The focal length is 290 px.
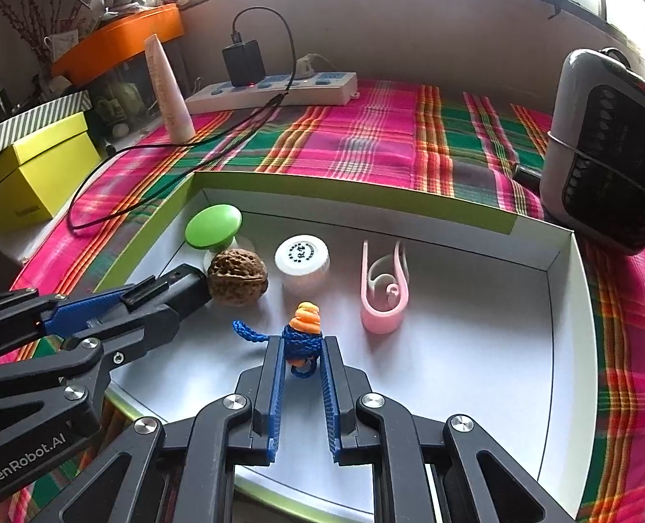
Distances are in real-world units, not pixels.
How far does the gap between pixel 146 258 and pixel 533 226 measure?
0.223 metres

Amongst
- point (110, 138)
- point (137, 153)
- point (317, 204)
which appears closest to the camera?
point (317, 204)

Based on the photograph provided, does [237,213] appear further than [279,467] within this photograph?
Yes

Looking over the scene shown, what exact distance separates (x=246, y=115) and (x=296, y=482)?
0.378 metres

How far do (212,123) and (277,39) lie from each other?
0.228 metres

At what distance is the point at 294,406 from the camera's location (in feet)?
0.375

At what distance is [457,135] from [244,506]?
0.323 meters

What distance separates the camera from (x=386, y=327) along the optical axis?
0.415ft

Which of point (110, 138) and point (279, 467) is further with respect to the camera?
point (110, 138)

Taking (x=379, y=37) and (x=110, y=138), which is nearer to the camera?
(x=379, y=37)

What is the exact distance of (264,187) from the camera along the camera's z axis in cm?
17.3

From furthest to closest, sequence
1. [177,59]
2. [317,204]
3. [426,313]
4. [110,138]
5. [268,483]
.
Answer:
[177,59] → [110,138] → [317,204] → [426,313] → [268,483]

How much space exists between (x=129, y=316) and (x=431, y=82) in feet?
1.639

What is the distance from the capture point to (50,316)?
3.55 inches

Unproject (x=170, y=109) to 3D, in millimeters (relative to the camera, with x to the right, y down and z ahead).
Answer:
(-172, -181, 273)

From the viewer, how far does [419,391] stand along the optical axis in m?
0.112

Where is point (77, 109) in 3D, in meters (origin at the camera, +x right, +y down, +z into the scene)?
(-0.378, -0.250, 0.290)

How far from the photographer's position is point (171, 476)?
5.5 centimetres

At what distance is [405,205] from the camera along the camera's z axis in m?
0.148

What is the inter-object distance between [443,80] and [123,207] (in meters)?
0.482

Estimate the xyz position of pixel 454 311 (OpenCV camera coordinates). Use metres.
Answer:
(0.066, 0.024, 0.133)

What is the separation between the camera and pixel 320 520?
0.190 feet

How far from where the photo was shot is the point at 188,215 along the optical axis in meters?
0.185
